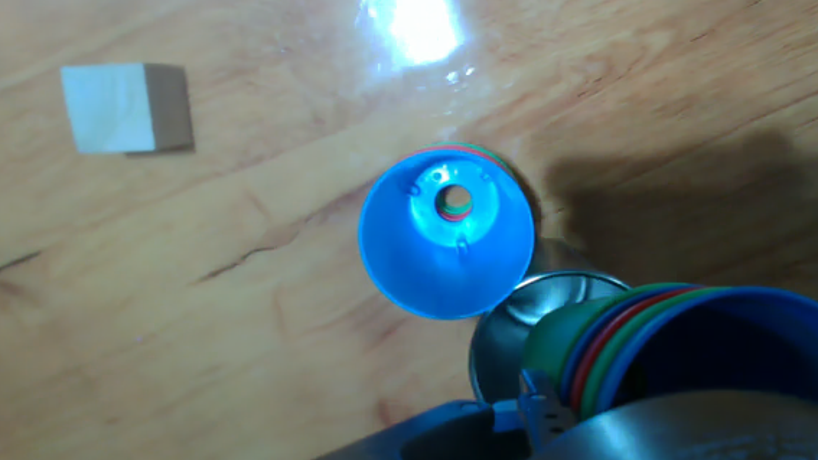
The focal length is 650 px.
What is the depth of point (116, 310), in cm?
44.4
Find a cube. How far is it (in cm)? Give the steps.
Pixel: (127, 105)
Endpoints: (124, 63), (129, 151)
Size in the image = sqrt((129 - 124)^2 + (151 - 63)^2) = 88 px
Actual size: about 4.8 cm
Depth = focal length * actual size / size in the image = 650 * 4.8 / 88 = 35.5 cm
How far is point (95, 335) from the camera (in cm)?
44.9
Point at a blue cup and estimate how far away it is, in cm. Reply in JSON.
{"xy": [445, 266], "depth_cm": 35.6}
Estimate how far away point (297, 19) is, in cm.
40.0
